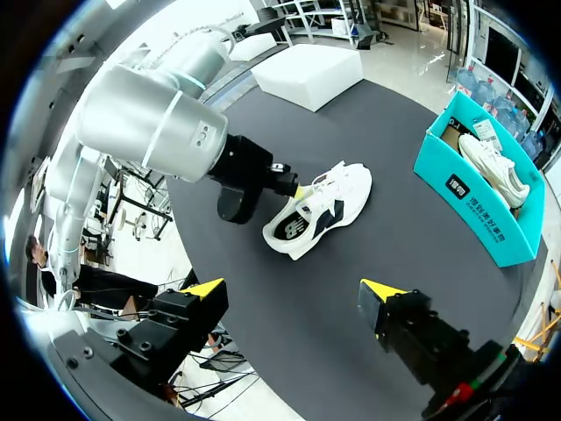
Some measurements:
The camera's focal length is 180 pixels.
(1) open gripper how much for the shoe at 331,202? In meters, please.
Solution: 0.112 meters
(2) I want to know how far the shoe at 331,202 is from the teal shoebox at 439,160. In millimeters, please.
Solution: 271 millimeters
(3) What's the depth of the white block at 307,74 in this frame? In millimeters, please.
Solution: 463 millimeters
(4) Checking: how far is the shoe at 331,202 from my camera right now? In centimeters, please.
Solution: 38.8 centimeters
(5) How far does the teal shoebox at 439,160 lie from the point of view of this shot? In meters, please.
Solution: 0.295 meters
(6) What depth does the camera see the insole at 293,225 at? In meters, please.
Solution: 0.423 meters
